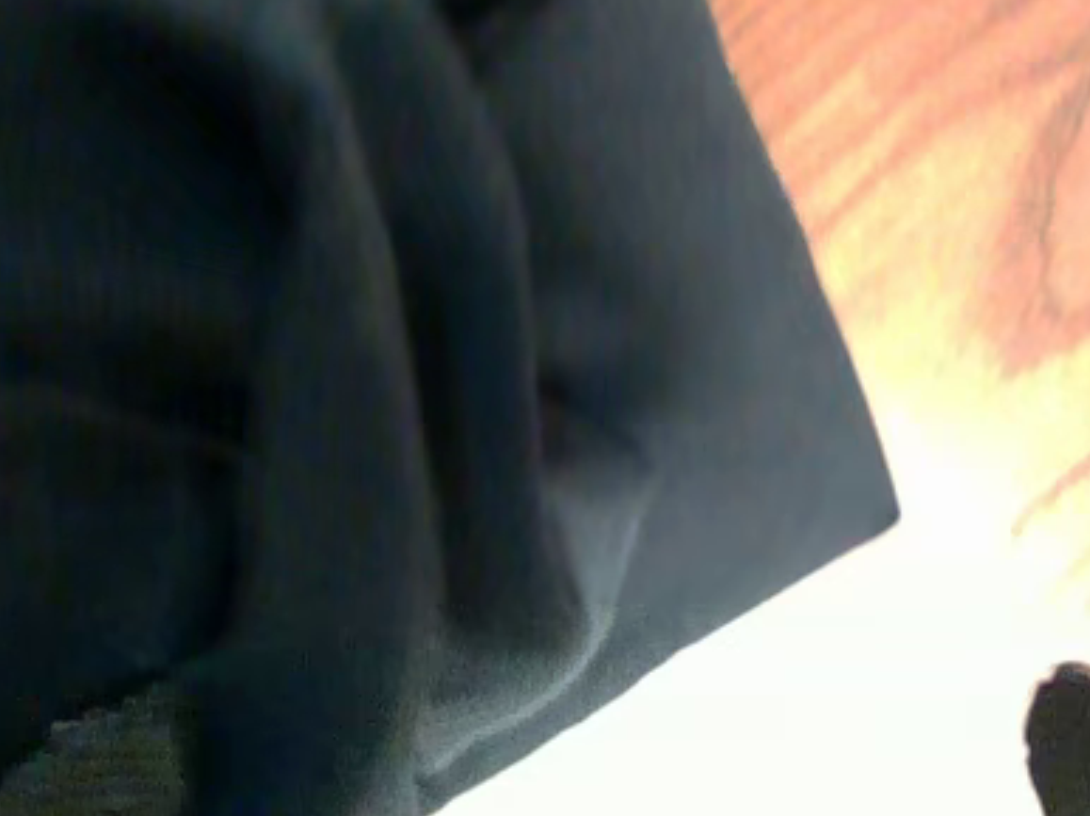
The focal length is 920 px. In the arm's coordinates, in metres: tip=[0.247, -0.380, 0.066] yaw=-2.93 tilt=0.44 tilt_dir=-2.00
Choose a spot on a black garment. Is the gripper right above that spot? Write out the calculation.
Black garment: at (280, 379)
Going straight down, the gripper lands at: (513, 567)
Error right in the image ≈ -0.035 m
Error up in the image ≈ 0.030 m
Image right, in the arm's axes = (cos(yaw), sin(yaw)) = (cos(-2.93), sin(-2.93)) = (-0.978, -0.210)
Image up, in the arm's axes = (-sin(yaw), cos(yaw)) = (0.210, -0.978)
Move = error right × image right + error up × image up = -0.035 × (-0.978, -0.210) + 0.030 × (0.210, -0.978) = (0.041, -0.022) m
Target = tip + move = (0.247, -0.380) + (0.041, -0.022) = (0.288, -0.402) m
Length of the move = √(0.041² + (-0.022)²) = 0.047 m
Lined up (within 0.02 m)? 0.047 ≥ 0.02, so no
